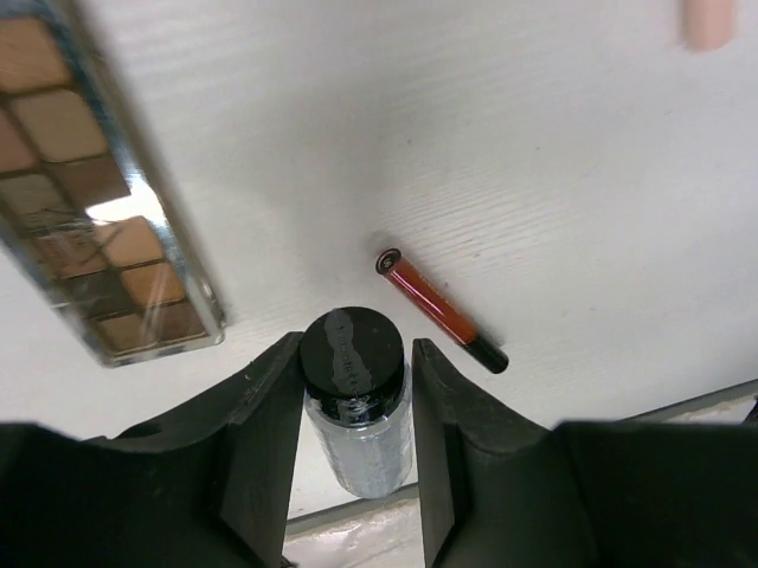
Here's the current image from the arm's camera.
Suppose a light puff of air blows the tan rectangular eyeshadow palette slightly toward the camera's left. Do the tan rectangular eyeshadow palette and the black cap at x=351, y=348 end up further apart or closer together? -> Further apart.
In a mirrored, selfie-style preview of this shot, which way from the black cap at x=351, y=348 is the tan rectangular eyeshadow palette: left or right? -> Right.
